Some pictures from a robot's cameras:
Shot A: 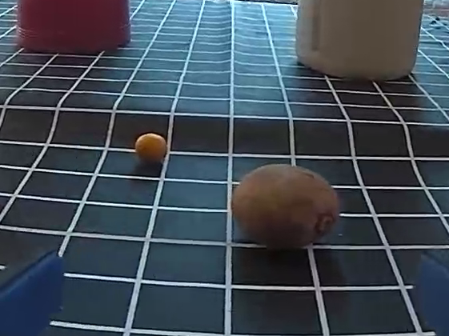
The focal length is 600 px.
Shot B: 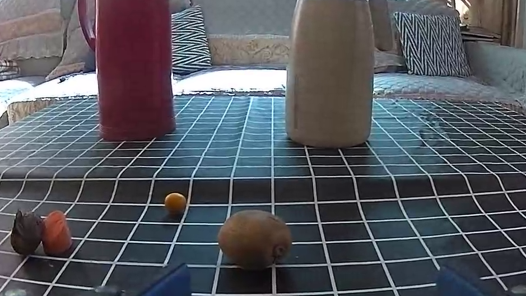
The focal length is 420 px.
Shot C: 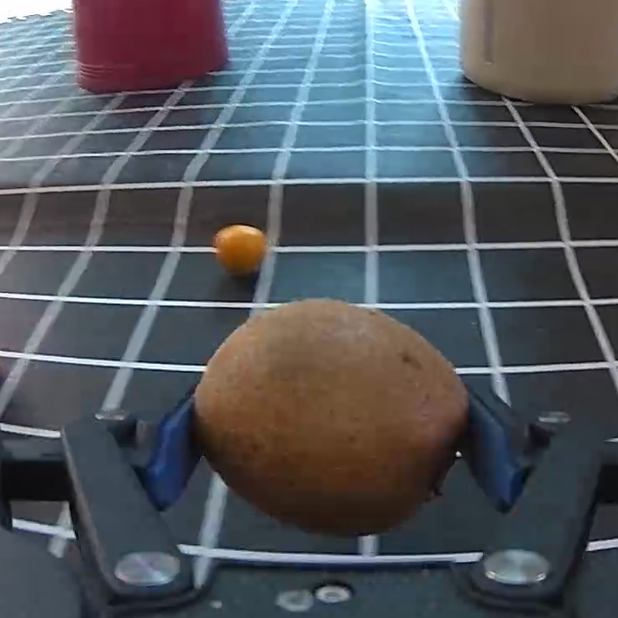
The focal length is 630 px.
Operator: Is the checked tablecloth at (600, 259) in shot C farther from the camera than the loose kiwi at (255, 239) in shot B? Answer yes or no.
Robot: no
